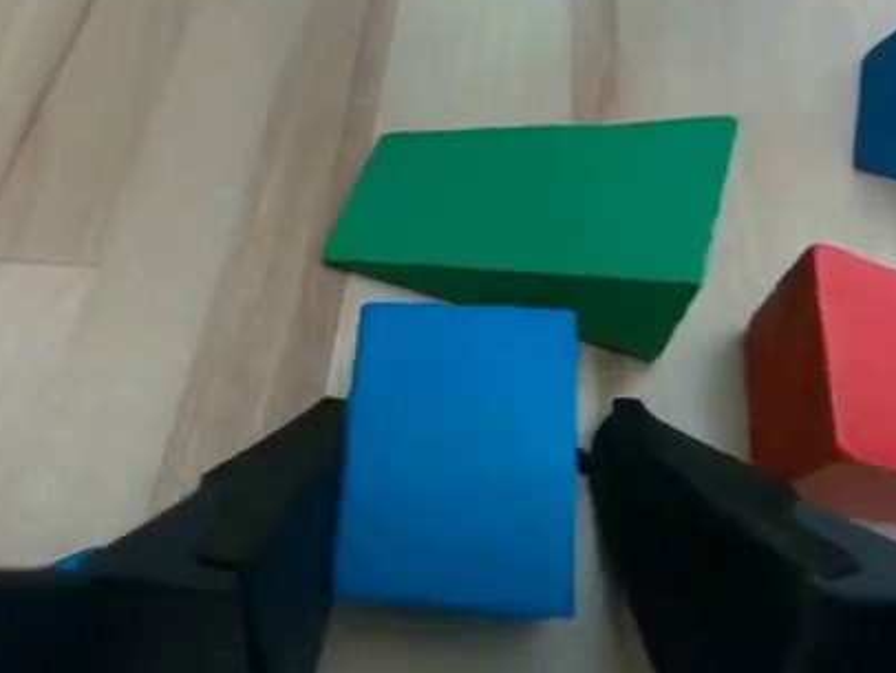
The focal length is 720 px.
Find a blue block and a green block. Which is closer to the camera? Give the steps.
Blue block: at (455, 539), depth ~ 8.3 cm
Green block: at (524, 217), depth ~ 10.4 cm
Compare the depths: 8.3 < 10.4
Closer: blue block
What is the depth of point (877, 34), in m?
0.13
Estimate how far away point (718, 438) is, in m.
0.10
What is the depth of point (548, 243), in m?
0.10
